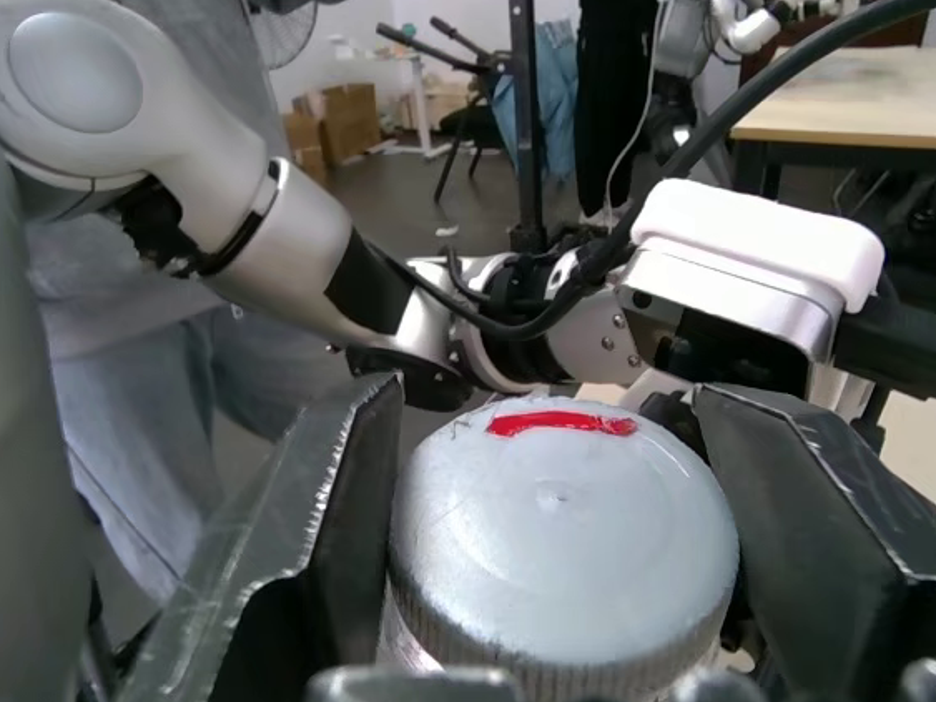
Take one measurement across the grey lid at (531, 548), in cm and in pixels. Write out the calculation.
Actual size ≈ 4.2 cm
Edges: (391, 548), (737, 548)
Size in the image = 737 - 391 = 346 px
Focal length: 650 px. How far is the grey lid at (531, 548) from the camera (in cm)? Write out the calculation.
Depth = focal length * actual size / size in the image = 650 * 4.2 / 346 = 7.9 cm
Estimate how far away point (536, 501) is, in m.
0.084
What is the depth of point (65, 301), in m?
0.591
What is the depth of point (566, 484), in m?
0.086
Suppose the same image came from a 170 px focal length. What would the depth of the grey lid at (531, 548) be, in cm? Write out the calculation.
Depth = focal length * actual size / size in the image = 170 * 4.2 / 346 = 2.1 cm
